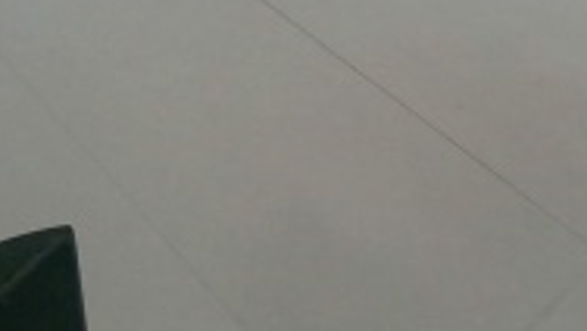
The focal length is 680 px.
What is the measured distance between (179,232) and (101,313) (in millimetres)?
34

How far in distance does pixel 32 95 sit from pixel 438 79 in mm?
153

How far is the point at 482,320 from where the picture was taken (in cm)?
18.9

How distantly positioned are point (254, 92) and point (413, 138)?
6.2 centimetres

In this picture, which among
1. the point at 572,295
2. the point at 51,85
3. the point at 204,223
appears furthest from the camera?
the point at 51,85

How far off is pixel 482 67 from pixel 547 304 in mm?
95

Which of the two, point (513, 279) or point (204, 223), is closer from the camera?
point (513, 279)

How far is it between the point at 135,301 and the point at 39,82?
0.355ft

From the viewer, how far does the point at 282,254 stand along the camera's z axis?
8.33 inches

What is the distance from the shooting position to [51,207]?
23.6 centimetres

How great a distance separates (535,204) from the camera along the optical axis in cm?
20.8

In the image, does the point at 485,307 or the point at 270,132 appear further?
the point at 270,132

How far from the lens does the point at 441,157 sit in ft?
0.737

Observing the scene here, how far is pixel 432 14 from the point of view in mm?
265

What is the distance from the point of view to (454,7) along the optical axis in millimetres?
266

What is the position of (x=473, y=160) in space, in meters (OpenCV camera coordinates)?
(0.060, -0.001, 0.222)

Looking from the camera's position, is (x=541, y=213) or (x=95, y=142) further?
(x=95, y=142)

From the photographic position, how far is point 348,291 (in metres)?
0.200

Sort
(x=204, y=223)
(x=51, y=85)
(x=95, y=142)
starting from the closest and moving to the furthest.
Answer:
(x=204, y=223) → (x=95, y=142) → (x=51, y=85)

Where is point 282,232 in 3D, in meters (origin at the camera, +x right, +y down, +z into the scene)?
(-0.003, 0.022, 0.216)

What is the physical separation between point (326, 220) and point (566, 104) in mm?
93

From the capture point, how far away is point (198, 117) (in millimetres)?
251

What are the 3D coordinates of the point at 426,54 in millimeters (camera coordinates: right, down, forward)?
(50, -41, 253)
